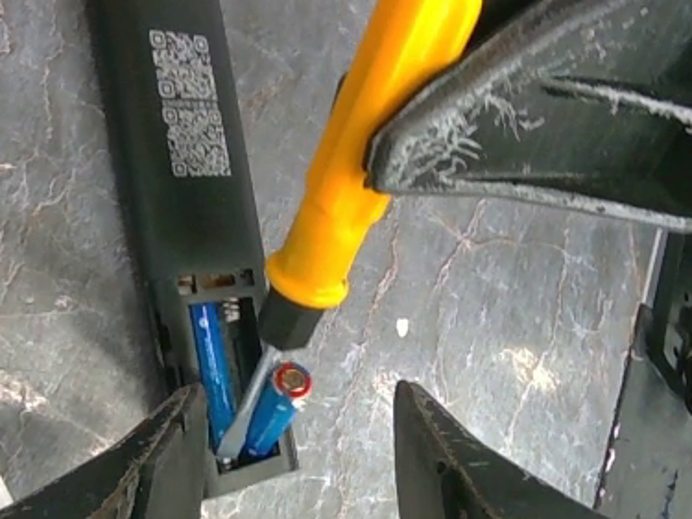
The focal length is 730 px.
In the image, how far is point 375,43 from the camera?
0.13m

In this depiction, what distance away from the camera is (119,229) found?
0.19 metres

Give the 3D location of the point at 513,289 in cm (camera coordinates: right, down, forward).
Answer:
(7.4, 1.3, 32.3)

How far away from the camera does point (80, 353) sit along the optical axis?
7.08 inches

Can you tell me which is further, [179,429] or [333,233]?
[333,233]

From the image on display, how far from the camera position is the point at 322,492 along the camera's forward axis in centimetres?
22.6

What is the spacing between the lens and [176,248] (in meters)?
0.19

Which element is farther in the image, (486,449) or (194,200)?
(194,200)

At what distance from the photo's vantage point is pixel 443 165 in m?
0.14

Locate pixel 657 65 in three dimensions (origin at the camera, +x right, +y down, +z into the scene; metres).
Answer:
(0.060, -0.037, 0.146)

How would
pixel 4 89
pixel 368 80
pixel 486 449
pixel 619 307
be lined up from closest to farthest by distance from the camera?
pixel 486 449
pixel 368 80
pixel 4 89
pixel 619 307

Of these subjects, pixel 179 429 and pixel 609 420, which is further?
pixel 609 420

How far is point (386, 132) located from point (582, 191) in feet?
0.16

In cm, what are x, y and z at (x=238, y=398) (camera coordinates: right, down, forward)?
(-2.9, 3.8, 19.3)

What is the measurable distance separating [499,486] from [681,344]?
35.9cm

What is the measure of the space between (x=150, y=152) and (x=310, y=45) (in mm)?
93

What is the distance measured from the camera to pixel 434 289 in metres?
0.28

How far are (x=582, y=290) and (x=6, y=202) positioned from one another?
279 millimetres

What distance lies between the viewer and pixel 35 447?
0.549ft

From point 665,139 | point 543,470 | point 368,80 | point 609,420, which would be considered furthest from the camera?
point 609,420

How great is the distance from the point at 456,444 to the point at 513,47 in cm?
6.9

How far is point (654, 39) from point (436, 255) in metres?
0.15

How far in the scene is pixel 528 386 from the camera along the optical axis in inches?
12.50
